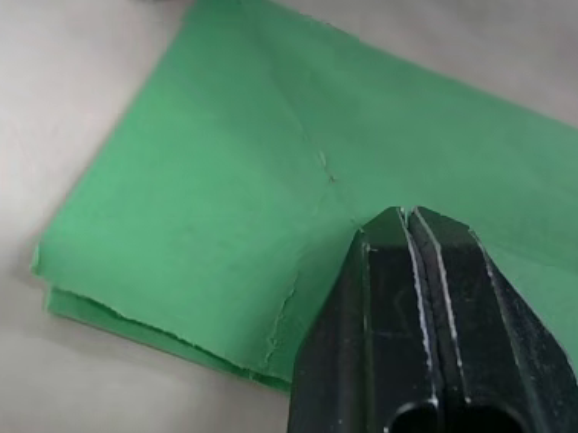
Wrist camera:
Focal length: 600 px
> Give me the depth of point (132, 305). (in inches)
roughly 3.4 inches
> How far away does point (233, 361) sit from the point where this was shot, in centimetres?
roughly 8.4 centimetres
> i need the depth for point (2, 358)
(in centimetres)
roughly 8.2 centimetres
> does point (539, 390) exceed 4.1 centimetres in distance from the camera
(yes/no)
yes
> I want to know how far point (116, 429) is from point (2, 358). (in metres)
roughly 0.017 metres
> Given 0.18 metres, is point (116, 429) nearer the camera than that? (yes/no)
yes
